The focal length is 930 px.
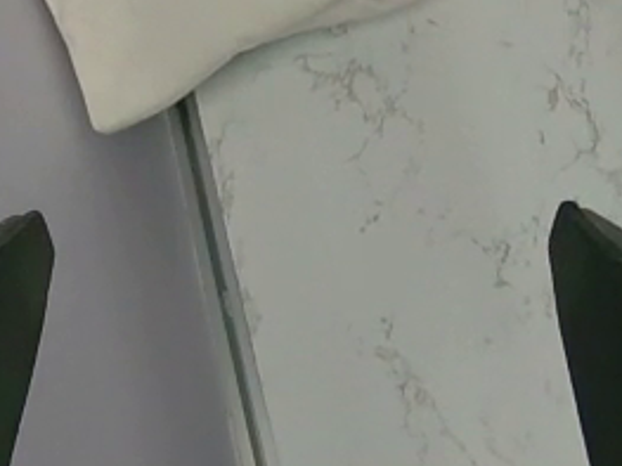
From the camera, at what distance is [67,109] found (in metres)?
0.585

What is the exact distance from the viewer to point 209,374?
0.629 meters

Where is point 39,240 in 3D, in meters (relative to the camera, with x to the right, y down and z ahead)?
(-0.041, 0.001, 0.141)

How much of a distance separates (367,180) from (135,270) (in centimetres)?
16.8

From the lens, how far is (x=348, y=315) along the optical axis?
53.2 centimetres

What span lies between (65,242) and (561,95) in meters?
0.295

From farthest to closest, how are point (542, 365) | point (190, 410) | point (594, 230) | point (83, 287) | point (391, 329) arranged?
point (190, 410) > point (83, 287) > point (391, 329) > point (542, 365) > point (594, 230)

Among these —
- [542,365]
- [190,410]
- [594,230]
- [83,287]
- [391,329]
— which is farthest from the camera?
[190,410]

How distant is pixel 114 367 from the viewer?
0.557 m

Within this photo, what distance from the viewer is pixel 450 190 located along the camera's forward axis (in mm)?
502

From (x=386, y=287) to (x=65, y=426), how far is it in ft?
0.620

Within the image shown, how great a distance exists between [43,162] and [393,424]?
0.254 meters

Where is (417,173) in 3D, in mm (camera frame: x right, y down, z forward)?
(58, -33, 513)

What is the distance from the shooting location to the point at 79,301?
0.547 metres

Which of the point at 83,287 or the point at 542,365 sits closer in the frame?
the point at 542,365

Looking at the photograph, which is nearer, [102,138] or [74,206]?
[74,206]

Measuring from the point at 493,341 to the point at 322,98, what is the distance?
17.1cm

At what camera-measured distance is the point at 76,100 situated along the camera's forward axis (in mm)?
597

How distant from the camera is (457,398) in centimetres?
49.7

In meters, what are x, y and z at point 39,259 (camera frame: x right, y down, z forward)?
(-0.042, 0.004, 0.143)

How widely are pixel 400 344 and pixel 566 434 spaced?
3.83 inches

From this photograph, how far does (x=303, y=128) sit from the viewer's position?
1.813ft
